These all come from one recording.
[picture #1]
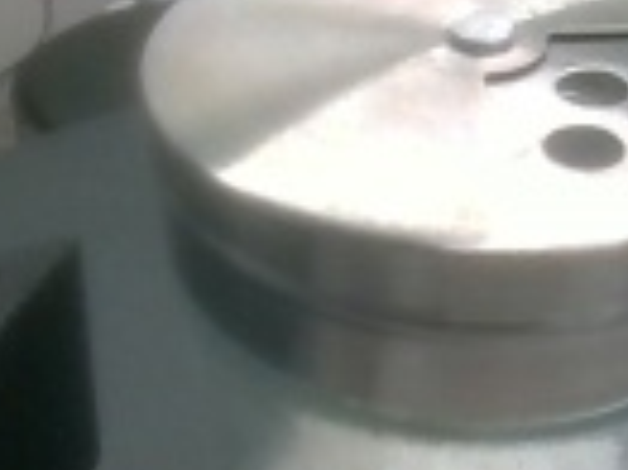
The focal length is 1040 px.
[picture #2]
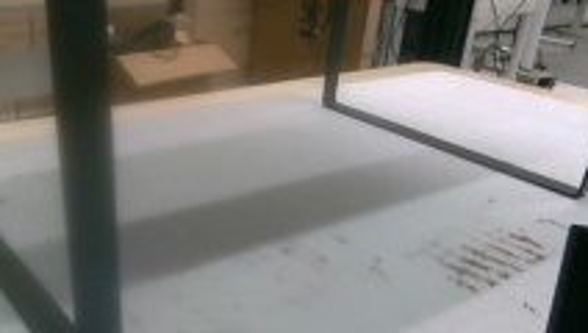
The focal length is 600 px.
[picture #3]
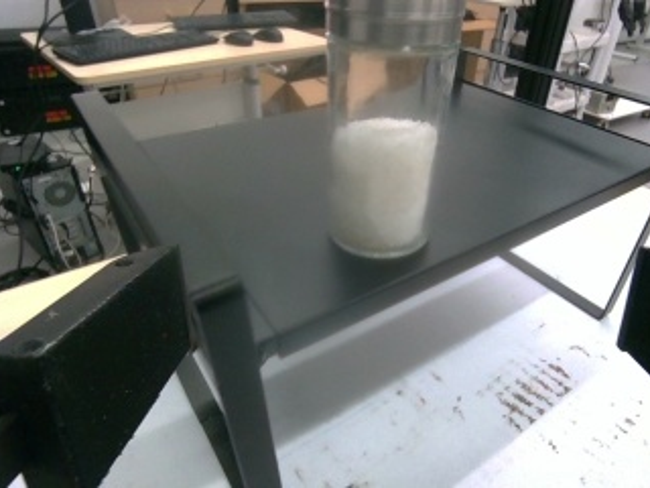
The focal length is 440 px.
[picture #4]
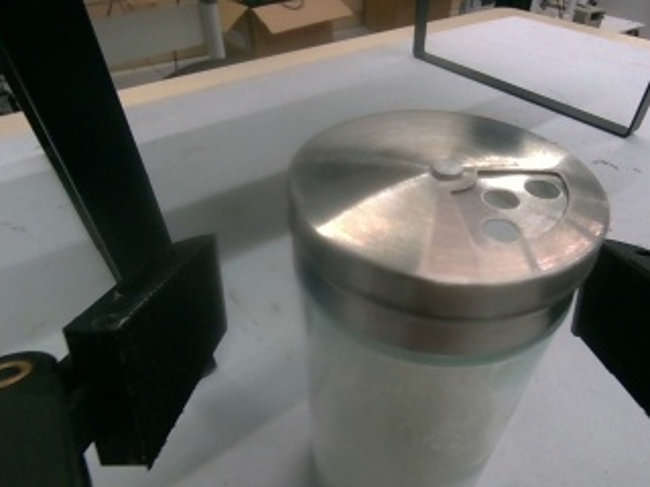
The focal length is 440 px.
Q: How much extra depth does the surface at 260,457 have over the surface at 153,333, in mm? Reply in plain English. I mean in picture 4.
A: Behind the surface at 153,333, at a greater camera distance, sits the surface at 260,457, by 63 mm.
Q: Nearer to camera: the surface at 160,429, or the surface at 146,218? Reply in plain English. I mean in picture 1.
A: For the surface at 160,429 versus the surface at 146,218, closer to the camera is the surface at 160,429.
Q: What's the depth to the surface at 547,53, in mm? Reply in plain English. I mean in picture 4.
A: The surface at 547,53 appears at a camera distance of 422 mm.
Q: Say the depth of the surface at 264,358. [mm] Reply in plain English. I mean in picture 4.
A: As far as I can tell, the surface at 264,358 is 163 mm from the camera.
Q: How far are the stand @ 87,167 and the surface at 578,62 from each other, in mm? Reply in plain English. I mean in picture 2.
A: The stand @ 87,167 and the surface at 578,62 are 4712 mm apart.
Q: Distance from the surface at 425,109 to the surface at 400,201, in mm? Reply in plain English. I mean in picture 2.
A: As the crow flies, the surface at 400,201 to the surface at 425,109 is 197 mm.
